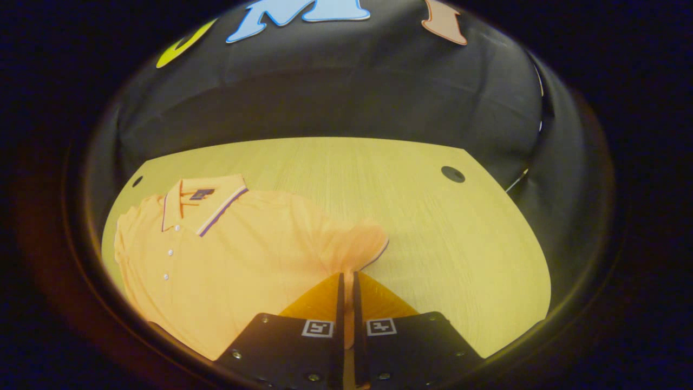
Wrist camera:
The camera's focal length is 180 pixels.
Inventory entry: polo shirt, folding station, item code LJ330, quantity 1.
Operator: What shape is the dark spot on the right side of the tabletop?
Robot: The dark spot is a rounded oval.
Operator: How far is the orange polo shirt at (233, 254) away from the point at (495, 219), in cm? No need to be exact.
Robot: 37
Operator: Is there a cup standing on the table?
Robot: No, there is no cup on the table.
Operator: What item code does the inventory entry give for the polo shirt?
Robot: Item code LJ330
Operator: How far is the point at (403, 268) from me, looking through this camera, in cm? No need to be exact.
Robot: 15
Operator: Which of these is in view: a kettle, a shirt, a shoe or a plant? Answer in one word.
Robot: Shirt
